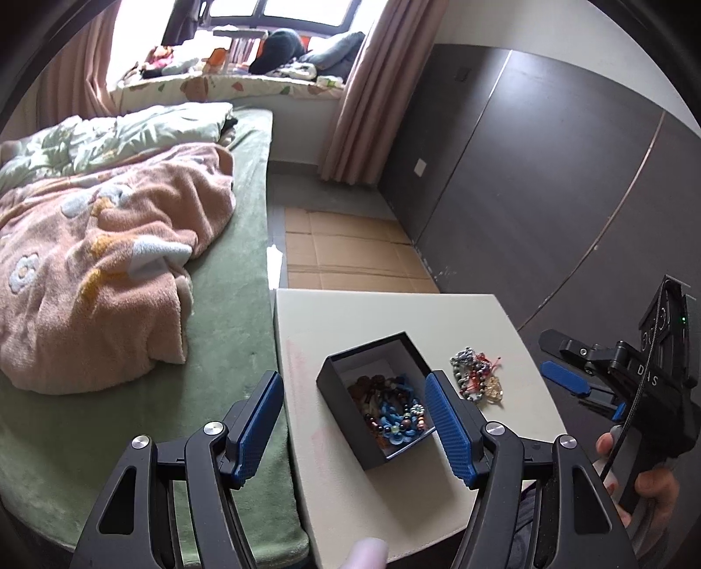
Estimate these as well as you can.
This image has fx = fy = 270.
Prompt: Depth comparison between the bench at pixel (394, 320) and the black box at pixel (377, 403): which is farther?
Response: bench

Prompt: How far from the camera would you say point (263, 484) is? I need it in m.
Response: 0.199

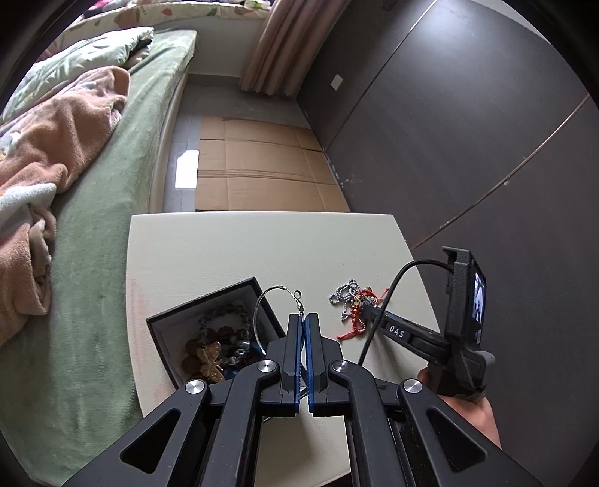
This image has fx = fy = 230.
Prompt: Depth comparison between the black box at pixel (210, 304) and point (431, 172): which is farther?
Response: point (431, 172)

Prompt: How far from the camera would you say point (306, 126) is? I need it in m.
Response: 1.279

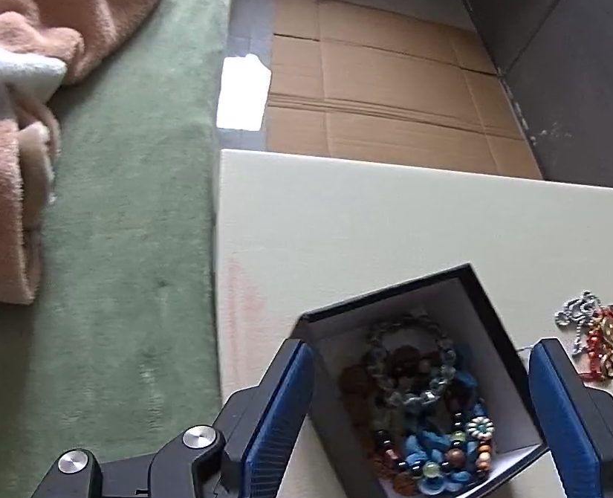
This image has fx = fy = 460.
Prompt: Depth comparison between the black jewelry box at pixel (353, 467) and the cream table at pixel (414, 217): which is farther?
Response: cream table

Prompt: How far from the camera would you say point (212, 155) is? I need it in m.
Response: 0.318

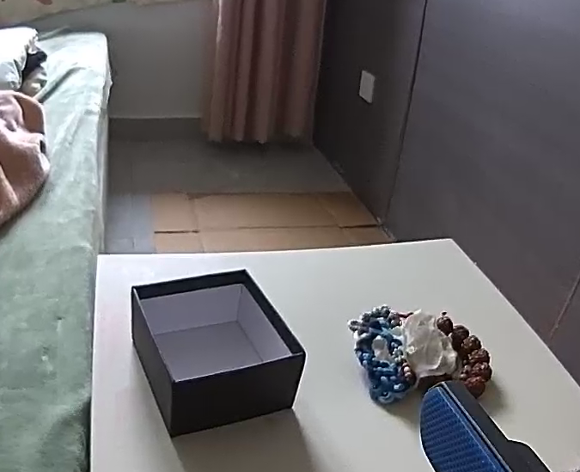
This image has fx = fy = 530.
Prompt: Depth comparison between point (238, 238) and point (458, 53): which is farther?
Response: point (238, 238)

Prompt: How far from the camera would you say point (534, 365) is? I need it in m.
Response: 0.468

